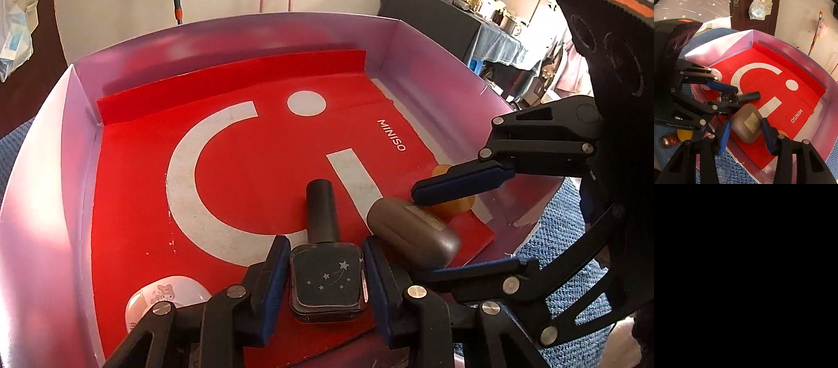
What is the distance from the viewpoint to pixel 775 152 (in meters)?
0.06

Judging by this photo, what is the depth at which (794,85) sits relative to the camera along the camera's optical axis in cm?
18.1

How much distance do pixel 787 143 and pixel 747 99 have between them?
0.341 feet

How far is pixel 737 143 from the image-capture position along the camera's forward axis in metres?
0.12

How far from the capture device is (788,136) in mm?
123

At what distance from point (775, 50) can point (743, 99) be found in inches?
6.63

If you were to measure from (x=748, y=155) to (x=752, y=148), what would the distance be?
0.55 inches

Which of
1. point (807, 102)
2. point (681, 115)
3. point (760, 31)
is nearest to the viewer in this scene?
point (681, 115)

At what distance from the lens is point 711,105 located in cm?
10.3

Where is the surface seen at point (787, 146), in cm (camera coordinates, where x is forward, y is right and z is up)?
(5.6, 3.5, -4.6)

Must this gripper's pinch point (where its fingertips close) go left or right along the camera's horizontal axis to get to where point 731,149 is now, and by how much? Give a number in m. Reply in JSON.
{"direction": "left", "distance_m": 0.026}

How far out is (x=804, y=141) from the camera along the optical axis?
0.06 meters

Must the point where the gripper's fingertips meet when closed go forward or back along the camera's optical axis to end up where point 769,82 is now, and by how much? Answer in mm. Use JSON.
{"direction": "forward", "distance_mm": 64}

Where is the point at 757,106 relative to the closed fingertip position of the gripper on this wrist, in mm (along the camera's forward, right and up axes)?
(34, 20, 19)

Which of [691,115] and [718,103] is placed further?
[718,103]

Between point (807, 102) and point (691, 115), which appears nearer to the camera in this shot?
point (691, 115)

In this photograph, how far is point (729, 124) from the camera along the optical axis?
10.6 cm

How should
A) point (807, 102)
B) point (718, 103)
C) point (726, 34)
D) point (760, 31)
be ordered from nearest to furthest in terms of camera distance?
point (718, 103), point (807, 102), point (760, 31), point (726, 34)

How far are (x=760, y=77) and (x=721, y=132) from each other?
14.9 cm

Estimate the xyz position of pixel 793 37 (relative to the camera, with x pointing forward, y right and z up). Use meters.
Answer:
(0.955, 0.699, 0.816)

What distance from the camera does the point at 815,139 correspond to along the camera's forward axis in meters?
0.10

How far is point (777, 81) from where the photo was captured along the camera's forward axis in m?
0.19

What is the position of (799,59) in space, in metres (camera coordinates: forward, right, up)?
(0.170, 0.128, 0.081)

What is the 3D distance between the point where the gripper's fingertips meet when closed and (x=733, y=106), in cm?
3.1

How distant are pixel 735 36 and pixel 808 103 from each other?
25.9cm

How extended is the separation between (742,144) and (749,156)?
0.02 meters
